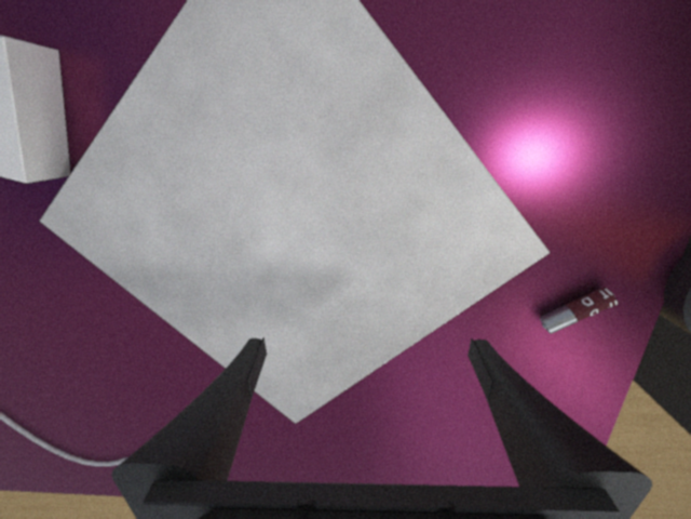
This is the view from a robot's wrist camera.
Operator: At what distance from the camera does the battery near column 578, row 310 appear, in millimetres? A rough figure will do.
Robot: 239
Operator: How far is the box near column 290, row 196 from where the picture was taken, in millimetres? A rough figure will do.
Robot: 207
Operator: How far does the camera sit from the surface at column 10, row 265, in millimetres? A rough figure will do.
Robot: 270
Operator: How far is the surface at column 10, row 265 located from the box near column 290, row 196, in millimetres? A rough figure will do.
Robot: 261
Operator: Please tell me the depth of the surface at column 193, row 51 as seen from the camera. (Unit: millimetres) A rough figure will do.
Robot: 179
Operator: Distance of the surface at column 302, row 129 from camera < 100 mm? (yes/no)
Robot: No.
Operator: What depth does the camera see the surface at column 645, row 106 at, in millimetres? A rough figure will do.
Robot: 197
Operator: The battery near column 578, row 310 and the surface at column 197, row 112: distance, in millimetres? A rough figure will do.
Robot: 296
